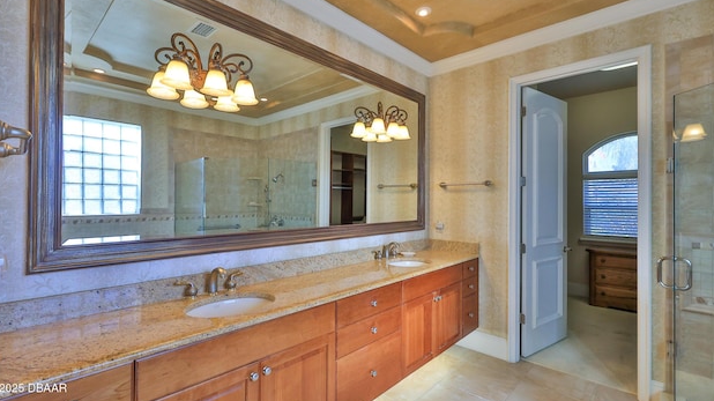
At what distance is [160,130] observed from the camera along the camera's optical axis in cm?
163

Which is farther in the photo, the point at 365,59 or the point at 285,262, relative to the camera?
the point at 365,59

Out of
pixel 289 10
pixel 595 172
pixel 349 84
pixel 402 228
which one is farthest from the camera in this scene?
pixel 595 172

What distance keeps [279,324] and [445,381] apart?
5.59 feet

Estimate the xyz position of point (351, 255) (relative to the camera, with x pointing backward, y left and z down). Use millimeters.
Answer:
(-2507, 39, 414)

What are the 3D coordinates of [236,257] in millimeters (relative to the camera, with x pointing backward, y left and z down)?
(-1842, 660, 310)

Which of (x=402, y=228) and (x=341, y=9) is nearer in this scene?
(x=341, y=9)

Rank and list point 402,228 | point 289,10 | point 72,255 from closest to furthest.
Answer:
point 72,255
point 289,10
point 402,228

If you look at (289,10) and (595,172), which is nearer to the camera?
(289,10)

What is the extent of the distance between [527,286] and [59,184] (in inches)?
125

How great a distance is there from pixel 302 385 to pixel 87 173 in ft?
4.23

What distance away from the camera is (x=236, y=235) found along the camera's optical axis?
1.85m

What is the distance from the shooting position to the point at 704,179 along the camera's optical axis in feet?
6.95

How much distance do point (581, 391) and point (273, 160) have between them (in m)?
2.68

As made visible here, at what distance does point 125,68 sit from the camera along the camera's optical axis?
152cm

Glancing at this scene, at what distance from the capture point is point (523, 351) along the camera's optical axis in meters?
2.87

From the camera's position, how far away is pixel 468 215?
10.2ft

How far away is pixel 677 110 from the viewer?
2144 mm

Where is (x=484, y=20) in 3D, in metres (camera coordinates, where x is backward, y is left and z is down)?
(-2.59, -0.98, -1.39)

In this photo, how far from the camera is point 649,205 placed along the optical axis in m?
2.23

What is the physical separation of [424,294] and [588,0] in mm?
2288

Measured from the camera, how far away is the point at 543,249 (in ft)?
9.89

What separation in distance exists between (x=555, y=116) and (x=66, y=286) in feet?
12.1
